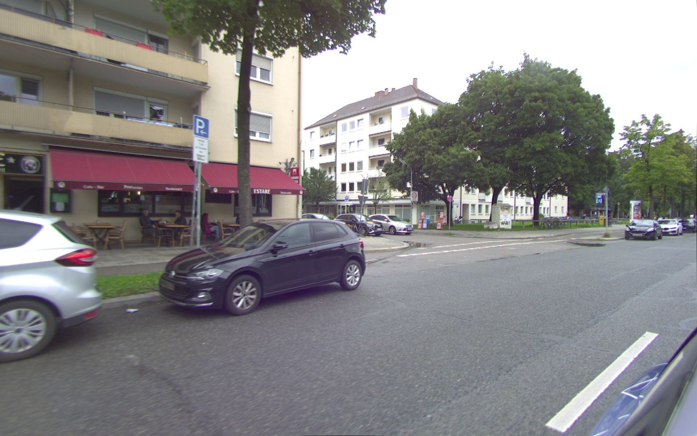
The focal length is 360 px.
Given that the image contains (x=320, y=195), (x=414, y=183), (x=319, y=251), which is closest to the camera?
(x=319, y=251)

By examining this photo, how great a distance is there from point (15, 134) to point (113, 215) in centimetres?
370

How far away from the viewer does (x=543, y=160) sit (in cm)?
2856

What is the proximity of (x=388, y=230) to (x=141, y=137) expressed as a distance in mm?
17290

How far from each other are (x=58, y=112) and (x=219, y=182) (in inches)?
217

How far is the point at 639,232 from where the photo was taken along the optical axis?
2515cm

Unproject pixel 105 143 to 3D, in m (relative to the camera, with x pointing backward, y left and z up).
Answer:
(-13.10, 8.66, 2.46)

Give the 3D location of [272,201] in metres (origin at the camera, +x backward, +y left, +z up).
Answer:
(-17.91, 3.55, 0.60)

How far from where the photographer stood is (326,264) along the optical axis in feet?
22.4

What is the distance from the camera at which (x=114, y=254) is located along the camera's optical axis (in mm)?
10942

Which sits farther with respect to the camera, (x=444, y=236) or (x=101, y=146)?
(x=444, y=236)

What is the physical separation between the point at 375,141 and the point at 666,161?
32151 millimetres

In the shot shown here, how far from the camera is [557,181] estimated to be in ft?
113

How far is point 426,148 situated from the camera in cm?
3053

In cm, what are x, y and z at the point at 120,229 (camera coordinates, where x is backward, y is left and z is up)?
(-1205, 746, -49)

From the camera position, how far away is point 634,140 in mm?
39363

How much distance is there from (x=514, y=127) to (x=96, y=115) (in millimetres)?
30576

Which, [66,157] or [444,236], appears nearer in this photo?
[66,157]

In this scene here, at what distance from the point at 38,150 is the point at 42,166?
51cm

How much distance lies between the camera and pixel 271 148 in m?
17.8

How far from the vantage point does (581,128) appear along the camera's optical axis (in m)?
29.1

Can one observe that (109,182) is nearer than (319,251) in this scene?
No

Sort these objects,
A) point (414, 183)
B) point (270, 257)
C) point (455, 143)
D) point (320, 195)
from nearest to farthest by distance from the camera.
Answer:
1. point (270, 257)
2. point (455, 143)
3. point (414, 183)
4. point (320, 195)
